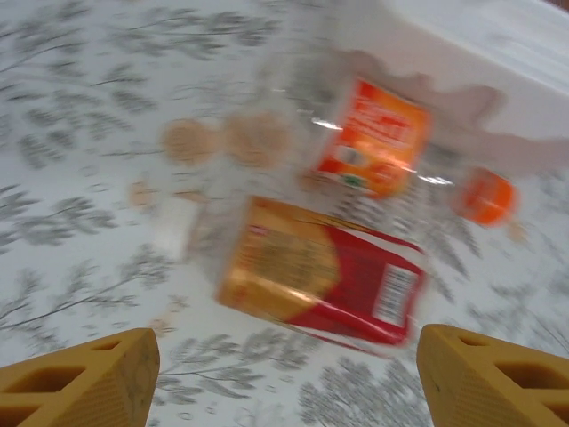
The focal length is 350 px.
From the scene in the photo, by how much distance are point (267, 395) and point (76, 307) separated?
11.4 centimetres

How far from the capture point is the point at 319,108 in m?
0.230

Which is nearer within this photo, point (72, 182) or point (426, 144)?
point (72, 182)

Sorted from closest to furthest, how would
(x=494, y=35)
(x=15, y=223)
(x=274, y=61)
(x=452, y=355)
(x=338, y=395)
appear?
(x=452, y=355) → (x=494, y=35) → (x=15, y=223) → (x=338, y=395) → (x=274, y=61)

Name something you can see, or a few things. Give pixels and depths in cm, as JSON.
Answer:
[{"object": "tissue box", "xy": [498, 44], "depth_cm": 15.6}]

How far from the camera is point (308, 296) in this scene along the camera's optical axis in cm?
15.3

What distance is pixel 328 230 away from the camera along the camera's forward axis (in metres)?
0.162

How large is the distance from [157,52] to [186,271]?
135 millimetres

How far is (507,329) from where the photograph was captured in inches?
9.20

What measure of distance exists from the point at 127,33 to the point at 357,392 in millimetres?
258

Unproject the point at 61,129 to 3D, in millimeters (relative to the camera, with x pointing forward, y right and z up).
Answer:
(196, -124, 48)

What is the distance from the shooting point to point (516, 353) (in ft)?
0.238

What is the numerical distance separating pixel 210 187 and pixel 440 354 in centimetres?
15.7

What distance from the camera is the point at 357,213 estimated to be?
0.224 m

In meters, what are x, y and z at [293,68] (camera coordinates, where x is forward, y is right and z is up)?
(0.231, 0.009, 0.096)

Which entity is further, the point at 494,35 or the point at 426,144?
the point at 426,144

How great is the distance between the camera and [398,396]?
0.695 feet

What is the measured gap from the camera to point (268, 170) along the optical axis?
8.53 inches
